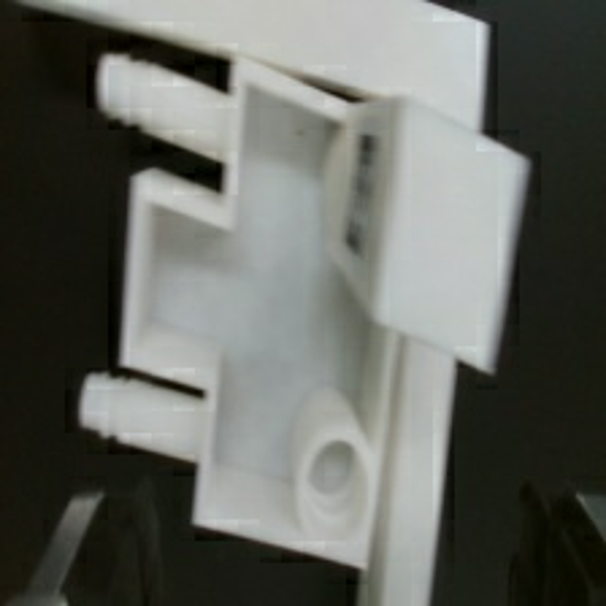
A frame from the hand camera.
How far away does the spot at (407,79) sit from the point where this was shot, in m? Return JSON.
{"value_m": 0.155}
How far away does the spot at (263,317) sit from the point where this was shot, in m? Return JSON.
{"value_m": 0.186}
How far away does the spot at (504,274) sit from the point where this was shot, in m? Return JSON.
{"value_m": 0.102}
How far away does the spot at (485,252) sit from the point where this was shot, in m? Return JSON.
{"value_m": 0.101}
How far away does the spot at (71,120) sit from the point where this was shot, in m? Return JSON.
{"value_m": 0.169}
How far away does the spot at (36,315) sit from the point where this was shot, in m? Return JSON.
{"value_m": 0.176}
